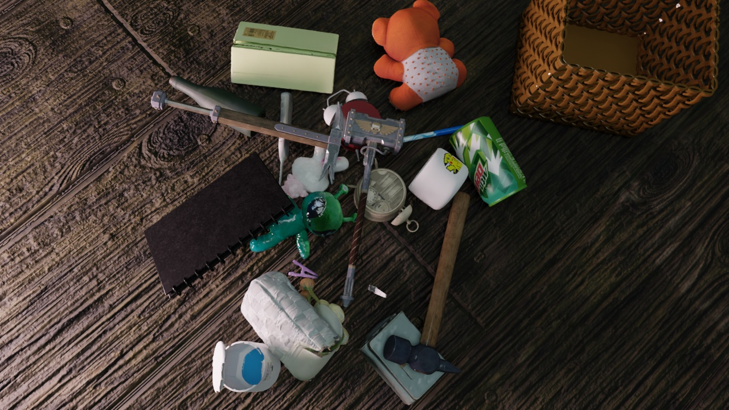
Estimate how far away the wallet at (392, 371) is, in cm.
86.8
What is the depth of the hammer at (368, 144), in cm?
85.7
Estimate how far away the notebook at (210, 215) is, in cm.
83.8
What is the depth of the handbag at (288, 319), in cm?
83.5
